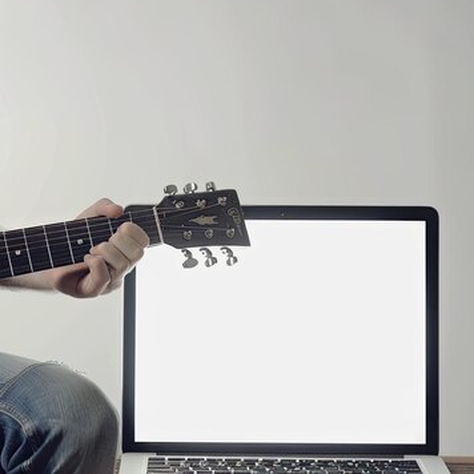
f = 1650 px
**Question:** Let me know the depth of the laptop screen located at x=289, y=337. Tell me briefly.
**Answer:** Depth: 223 centimeters.

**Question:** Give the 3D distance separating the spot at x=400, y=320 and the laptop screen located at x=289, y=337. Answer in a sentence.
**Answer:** It's about 15 centimeters.

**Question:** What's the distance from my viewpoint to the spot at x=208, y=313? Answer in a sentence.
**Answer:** The spot at x=208, y=313 sits about 223 centimeters away.

